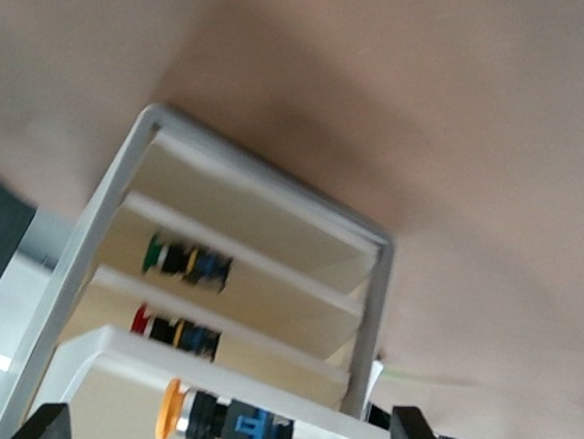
### How far is the spot at pixel (97, 39) from me, looking through this camera? In inches, please.
The camera is 16.4 in from the spot at pixel (97, 39).

### From the camera, how far is the spot at pixel (506, 276)? In inches, please.
The spot at pixel (506, 276) sits about 22.1 in away.

### The spot at pixel (83, 94) closer than 40 in to the lens?
Yes

### Depth of the spot at pixel (524, 393) from the viewer? In inches, please.
35.9 in from the camera.

### How far is it from the spot at pixel (83, 94) over to the spot at pixel (531, 161)? In inches, please.
My estimate is 15.1 in.

